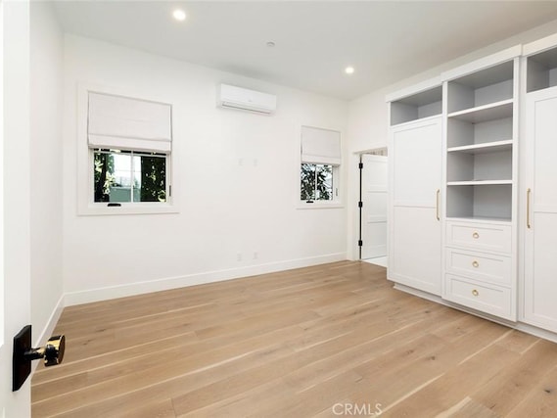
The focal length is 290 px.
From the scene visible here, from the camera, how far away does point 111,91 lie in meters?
3.43

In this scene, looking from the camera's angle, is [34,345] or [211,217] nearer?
[34,345]

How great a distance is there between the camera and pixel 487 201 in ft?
10.6

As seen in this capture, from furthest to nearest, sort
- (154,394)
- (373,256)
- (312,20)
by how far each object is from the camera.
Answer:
(373,256)
(312,20)
(154,394)

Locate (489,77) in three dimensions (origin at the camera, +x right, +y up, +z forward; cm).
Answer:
(226, 140, 297)

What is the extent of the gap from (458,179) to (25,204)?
366 centimetres

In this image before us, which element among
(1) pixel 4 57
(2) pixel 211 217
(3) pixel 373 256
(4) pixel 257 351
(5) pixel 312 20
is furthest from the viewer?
(3) pixel 373 256

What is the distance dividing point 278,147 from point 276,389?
11.5 ft

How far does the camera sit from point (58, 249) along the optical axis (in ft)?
9.95

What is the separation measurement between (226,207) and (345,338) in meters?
2.47

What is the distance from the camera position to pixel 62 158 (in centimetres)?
320

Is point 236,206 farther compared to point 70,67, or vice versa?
point 236,206

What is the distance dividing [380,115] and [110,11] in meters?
3.81

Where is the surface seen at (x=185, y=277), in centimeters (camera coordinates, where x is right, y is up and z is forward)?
(-124, -92, 391)

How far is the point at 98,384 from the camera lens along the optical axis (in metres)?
1.92

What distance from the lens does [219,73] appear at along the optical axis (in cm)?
412

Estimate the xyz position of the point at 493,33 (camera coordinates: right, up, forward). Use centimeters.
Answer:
(234, 190, 302)

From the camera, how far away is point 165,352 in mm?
2284

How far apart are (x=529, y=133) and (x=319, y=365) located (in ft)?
8.73

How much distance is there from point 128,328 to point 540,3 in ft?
15.8

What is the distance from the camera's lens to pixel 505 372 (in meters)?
1.93

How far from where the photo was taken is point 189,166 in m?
3.91

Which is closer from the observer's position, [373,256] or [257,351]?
[257,351]
